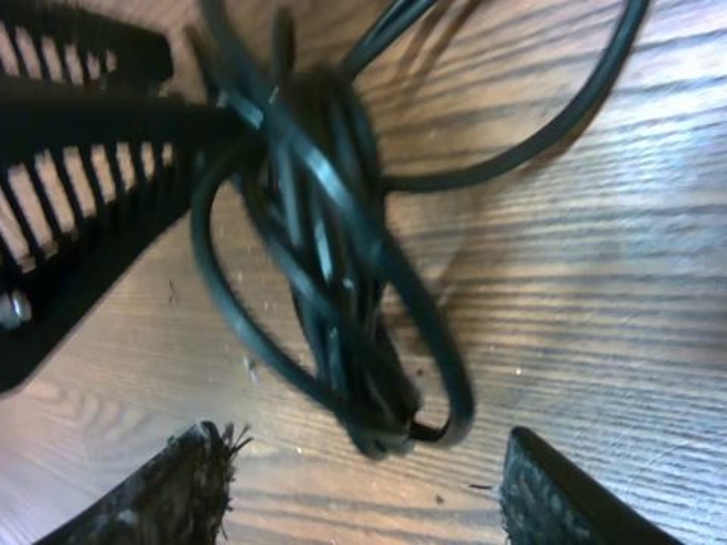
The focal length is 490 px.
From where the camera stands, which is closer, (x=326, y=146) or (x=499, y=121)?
(x=326, y=146)

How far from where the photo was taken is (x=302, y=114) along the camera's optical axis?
112 mm

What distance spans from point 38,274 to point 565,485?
0.362 feet

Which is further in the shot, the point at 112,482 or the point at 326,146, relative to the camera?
the point at 112,482

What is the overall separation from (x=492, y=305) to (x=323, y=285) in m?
0.060

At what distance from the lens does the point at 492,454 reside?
15.6 centimetres

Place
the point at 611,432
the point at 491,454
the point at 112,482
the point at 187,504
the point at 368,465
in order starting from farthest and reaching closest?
the point at 112,482 → the point at 368,465 → the point at 491,454 → the point at 611,432 → the point at 187,504

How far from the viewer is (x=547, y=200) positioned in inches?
5.24

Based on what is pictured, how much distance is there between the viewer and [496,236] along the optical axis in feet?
0.473

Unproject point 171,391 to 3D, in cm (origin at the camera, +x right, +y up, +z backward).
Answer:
(-10.7, -6.6, -27.6)

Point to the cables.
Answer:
(330,259)

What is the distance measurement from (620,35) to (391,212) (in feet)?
0.265

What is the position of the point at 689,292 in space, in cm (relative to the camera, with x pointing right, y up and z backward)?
(7.8, -0.5, -11.6)

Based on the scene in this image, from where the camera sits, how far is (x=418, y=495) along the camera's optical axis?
6.96 inches

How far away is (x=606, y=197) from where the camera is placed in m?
0.124

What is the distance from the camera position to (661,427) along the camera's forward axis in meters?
0.124

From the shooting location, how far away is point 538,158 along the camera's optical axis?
5.23 inches

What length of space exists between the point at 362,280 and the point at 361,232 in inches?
0.49
